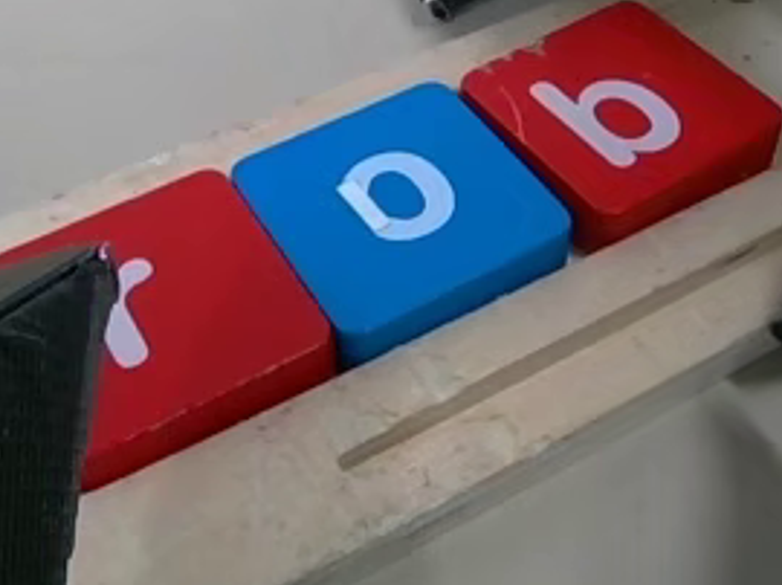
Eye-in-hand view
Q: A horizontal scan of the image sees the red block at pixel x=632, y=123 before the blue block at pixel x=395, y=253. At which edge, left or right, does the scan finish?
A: Left.
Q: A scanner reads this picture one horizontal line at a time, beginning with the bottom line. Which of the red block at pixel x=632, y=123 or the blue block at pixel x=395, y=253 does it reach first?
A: The blue block.
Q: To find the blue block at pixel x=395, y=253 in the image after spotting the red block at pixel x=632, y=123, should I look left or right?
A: Left.
